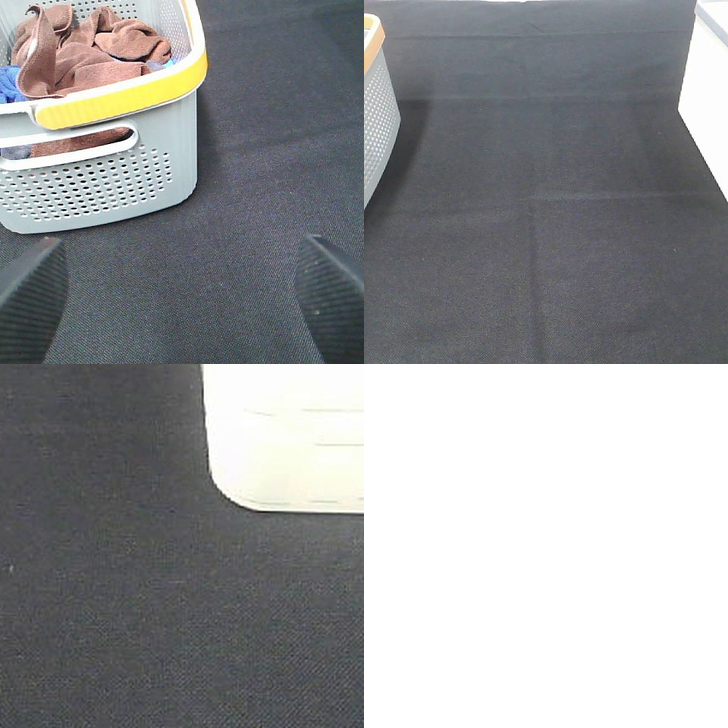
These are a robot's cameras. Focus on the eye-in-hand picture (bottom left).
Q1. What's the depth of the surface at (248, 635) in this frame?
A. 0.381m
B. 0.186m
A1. A

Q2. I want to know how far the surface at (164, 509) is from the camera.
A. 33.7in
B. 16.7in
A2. B

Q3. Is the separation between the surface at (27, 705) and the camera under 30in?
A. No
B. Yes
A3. B

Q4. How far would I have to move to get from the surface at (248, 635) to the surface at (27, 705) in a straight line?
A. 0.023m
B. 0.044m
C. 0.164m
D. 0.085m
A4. D

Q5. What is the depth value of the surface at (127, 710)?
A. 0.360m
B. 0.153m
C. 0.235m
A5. A

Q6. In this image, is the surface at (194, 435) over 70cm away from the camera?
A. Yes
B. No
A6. B

